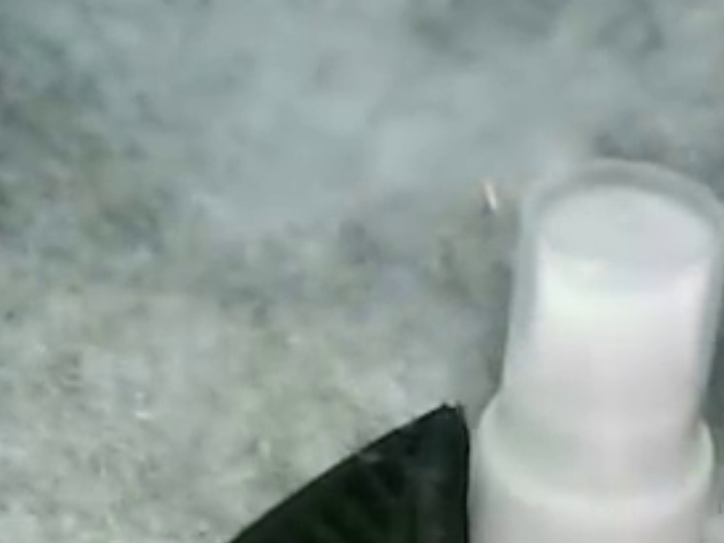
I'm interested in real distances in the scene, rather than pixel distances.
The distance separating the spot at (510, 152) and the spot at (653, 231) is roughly 1.5 cm.
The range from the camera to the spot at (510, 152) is 10.9 cm.
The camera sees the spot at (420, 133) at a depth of 11.0 cm.
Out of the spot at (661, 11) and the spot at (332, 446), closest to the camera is the spot at (661, 11).
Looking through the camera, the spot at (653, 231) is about 10.5 cm away.
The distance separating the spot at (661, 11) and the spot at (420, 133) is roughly 2.5 cm.
